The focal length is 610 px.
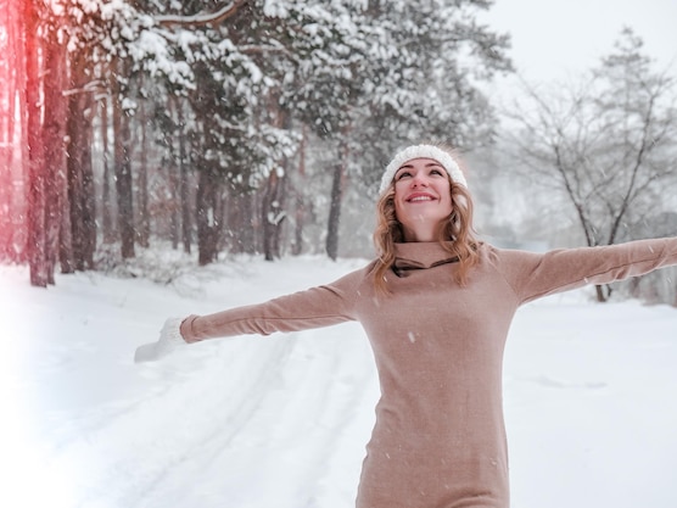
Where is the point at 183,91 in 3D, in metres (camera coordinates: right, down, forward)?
(-2.66, -2.77, 10.39)

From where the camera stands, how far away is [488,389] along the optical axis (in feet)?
7.00

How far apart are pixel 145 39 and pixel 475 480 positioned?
9.22m

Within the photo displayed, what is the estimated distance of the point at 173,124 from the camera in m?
14.5

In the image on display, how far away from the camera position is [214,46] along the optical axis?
1120 centimetres

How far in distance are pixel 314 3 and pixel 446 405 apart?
1094 cm

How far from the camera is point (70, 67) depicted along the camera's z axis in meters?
11.4

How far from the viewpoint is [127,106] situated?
34.2ft

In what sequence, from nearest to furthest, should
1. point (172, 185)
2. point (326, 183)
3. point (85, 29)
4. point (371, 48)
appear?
point (85, 29) → point (371, 48) → point (172, 185) → point (326, 183)

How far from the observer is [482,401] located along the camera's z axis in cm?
211

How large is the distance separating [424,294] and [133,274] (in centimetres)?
1153

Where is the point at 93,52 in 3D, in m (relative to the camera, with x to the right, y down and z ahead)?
(-3.98, -3.26, 9.81)

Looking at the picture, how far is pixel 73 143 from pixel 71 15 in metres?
5.38

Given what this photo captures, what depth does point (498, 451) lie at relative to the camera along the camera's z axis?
210 cm

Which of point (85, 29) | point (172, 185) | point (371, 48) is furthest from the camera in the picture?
point (172, 185)

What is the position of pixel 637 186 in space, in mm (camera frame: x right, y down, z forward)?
(7958, -1784, 16269)

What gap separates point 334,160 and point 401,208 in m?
24.5

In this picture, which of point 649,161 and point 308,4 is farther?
point 649,161

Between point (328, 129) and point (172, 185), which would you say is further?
point (172, 185)

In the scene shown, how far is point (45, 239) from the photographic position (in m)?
10.1

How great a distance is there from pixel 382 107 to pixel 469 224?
17.3m

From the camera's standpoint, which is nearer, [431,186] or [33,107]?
[431,186]

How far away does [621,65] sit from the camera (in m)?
19.8
